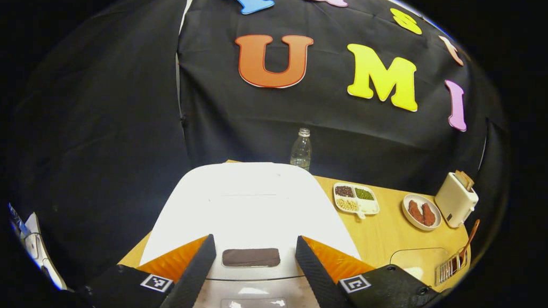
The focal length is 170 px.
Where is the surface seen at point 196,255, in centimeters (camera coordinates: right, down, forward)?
(-5.8, 8.6, 9.7)

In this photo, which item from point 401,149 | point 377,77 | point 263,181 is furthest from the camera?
point 401,149

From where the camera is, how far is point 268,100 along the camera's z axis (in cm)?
64.4

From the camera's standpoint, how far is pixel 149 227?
1.934 feet

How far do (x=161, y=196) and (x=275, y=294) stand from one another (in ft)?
2.55

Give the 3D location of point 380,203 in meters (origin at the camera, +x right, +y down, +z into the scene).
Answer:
(0.364, 0.176, 0.472)

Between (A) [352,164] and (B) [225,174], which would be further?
(A) [352,164]

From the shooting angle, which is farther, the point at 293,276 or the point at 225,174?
the point at 225,174

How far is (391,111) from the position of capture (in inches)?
22.03

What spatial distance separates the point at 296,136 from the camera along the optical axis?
0.68m

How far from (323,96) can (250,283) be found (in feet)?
2.17

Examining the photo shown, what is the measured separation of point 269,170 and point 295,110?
41.6cm

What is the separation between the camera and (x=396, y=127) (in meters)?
0.57

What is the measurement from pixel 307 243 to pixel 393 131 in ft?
2.26

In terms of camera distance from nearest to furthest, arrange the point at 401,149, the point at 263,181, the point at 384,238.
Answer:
the point at 263,181 < the point at 384,238 < the point at 401,149

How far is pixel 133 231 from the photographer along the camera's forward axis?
19.82 inches

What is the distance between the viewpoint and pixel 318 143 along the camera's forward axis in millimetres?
672

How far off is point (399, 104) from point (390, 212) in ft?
1.58

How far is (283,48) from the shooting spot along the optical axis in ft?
1.83

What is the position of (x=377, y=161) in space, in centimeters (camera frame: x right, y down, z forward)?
(45.1, 2.3, 64.7)

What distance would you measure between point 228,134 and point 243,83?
0.26m

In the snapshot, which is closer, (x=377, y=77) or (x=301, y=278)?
(x=301, y=278)

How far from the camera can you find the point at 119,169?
1.497ft
